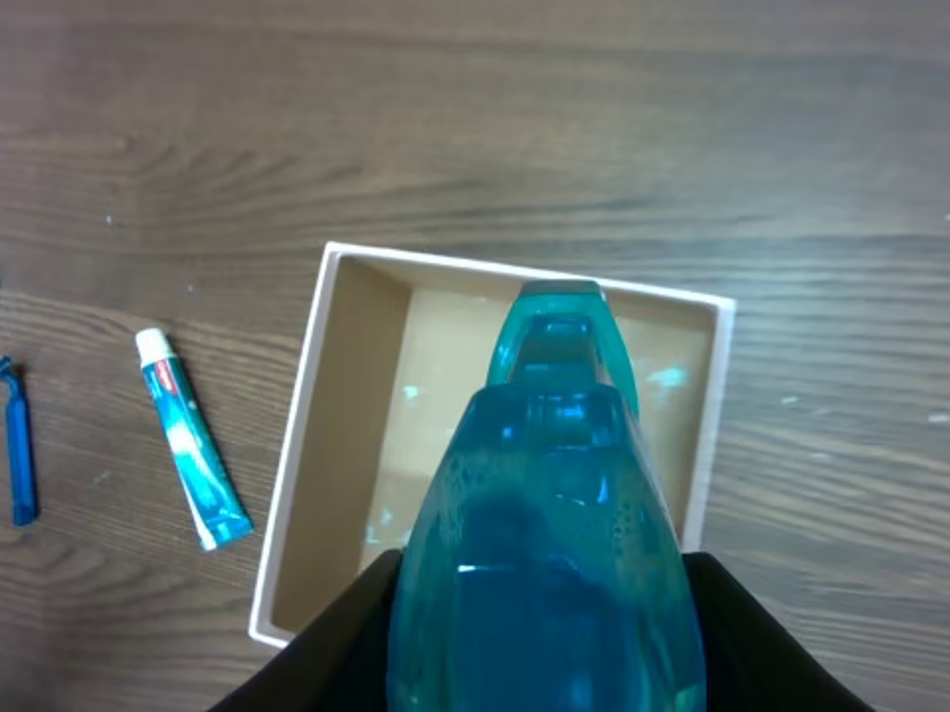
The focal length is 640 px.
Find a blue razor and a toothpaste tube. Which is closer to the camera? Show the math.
Blue razor: pixel (0, 372), depth ≈ 44.2 cm
Toothpaste tube: pixel (220, 517), depth ≈ 40.2 cm
Depths: 40.2 < 44.2
Answer: toothpaste tube
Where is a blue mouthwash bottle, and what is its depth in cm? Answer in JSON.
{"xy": [545, 622], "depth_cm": 6.7}
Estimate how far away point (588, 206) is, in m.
0.385
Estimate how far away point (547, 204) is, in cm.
39.0
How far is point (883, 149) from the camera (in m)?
0.356
